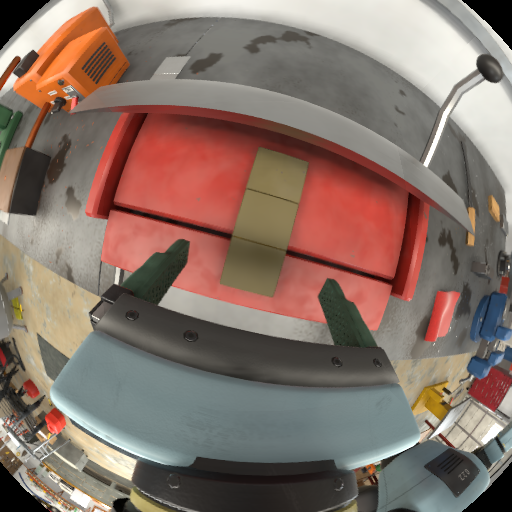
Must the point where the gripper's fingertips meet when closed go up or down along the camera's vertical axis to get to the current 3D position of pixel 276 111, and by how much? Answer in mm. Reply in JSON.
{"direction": "up", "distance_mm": 96}

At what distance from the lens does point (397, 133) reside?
27.7cm

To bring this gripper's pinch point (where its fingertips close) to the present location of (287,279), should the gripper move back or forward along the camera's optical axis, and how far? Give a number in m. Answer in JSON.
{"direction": "forward", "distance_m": 0.070}

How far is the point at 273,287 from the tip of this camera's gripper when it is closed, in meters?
0.07

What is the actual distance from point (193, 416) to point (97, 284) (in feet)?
1.15

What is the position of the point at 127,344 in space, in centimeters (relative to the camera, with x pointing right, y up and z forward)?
(-3.6, -2.5, 4.4)

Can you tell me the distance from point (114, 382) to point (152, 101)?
14.1 centimetres

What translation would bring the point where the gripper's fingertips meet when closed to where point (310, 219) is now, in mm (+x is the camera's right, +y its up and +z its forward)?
(61, 53, 66)

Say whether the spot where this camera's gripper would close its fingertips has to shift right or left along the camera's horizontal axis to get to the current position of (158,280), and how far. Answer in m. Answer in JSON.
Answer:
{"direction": "left", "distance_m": 0.053}

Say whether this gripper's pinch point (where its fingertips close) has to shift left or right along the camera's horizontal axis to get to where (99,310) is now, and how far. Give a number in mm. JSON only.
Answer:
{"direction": "left", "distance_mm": 63}

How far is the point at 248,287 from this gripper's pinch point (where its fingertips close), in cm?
6.4

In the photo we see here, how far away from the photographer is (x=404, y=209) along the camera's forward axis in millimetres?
226

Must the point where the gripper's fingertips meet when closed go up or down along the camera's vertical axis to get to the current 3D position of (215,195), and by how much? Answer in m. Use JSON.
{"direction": "up", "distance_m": 0.079}

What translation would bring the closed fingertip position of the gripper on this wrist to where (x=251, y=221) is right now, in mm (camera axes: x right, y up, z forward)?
(-6, 48, 54)

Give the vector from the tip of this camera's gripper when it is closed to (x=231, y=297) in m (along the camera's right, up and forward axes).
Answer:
(-0.029, -0.035, 0.067)

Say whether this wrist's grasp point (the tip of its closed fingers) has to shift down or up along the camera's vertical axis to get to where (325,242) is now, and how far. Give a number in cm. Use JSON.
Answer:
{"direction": "up", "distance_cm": 2.7}

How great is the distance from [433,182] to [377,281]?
0.15 m

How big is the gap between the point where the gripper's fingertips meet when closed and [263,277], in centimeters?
6.1

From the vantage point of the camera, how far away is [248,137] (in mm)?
207

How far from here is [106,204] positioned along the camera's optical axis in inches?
7.73
